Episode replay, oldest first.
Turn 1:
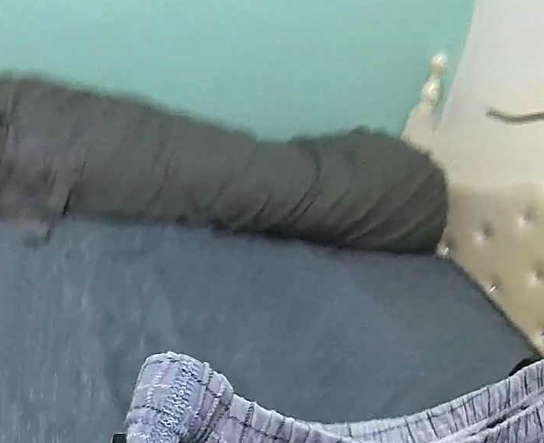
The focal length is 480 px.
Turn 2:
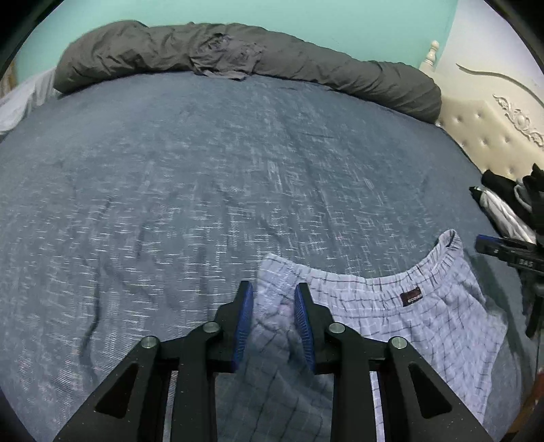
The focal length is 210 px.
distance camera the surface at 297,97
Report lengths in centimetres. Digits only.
45.0

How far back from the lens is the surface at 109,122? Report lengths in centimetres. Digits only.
23.4

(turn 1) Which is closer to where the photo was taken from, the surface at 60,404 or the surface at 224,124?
surface at 60,404

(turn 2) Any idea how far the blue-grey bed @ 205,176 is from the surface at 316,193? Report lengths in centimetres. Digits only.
11.9

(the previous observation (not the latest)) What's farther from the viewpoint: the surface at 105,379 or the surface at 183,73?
surface at 183,73

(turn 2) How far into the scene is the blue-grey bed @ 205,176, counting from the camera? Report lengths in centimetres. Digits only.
20.1

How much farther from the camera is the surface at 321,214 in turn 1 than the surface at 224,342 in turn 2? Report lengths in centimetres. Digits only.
91.1

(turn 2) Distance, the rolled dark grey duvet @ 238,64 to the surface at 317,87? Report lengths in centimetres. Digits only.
26.7

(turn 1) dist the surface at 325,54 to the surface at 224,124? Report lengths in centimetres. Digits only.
32.9

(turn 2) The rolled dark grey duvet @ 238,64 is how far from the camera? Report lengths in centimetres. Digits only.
46.3

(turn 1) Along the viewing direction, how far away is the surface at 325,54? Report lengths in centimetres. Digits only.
119.7

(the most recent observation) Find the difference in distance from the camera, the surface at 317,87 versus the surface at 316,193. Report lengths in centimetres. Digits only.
33.9

